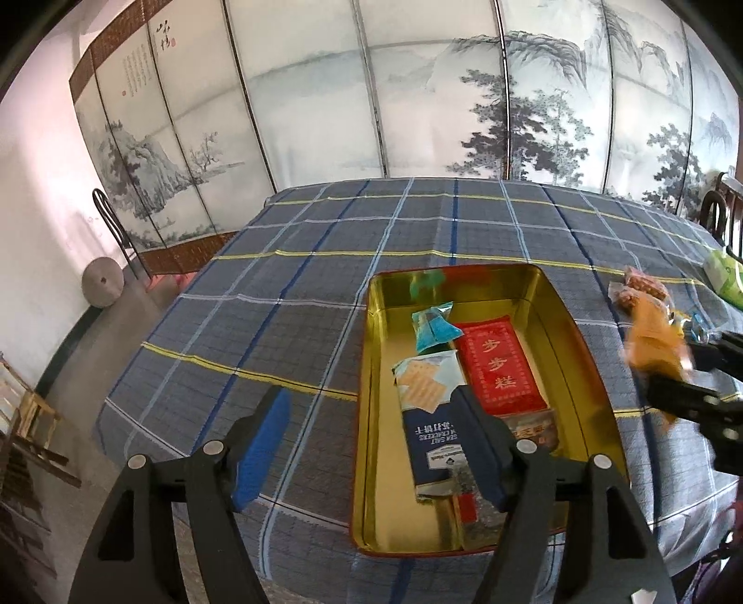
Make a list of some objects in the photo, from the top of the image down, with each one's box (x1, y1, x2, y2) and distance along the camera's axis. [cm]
- gold metal tray: [351, 264, 627, 556]; 16.0 cm
- blue cracker packet: [412, 302, 463, 355]; 25.1 cm
- red snack packet: [454, 316, 547, 416]; 22.3 cm
- blue cracker packet: [393, 350, 466, 500]; 21.8 cm
- brown wrapped snack: [500, 409, 559, 452]; 16.5 cm
- clear plastic snack packet: [451, 464, 507, 551]; 12.5 cm

